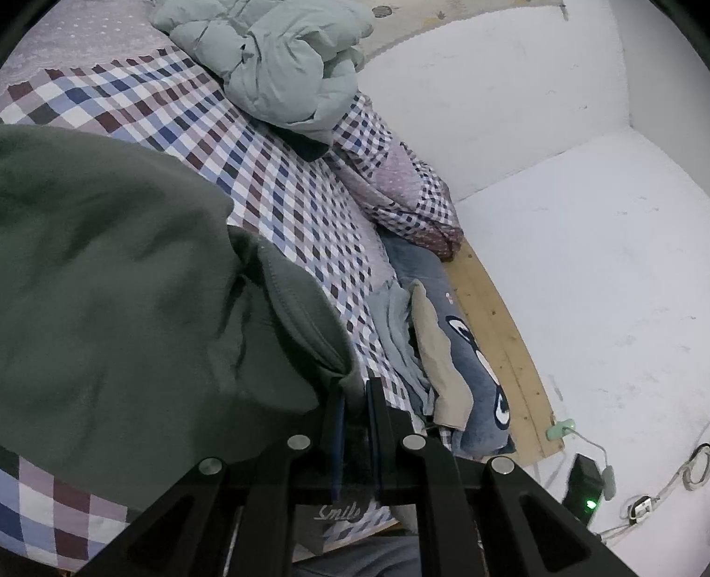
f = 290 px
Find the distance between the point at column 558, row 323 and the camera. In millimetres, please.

1040 millimetres

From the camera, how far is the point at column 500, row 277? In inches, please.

51.3 inches

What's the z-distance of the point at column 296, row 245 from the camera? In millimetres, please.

409 millimetres

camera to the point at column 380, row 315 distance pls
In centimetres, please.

63.1 centimetres

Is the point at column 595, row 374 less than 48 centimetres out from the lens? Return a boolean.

false

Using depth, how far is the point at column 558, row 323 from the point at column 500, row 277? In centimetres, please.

37.8 centimetres

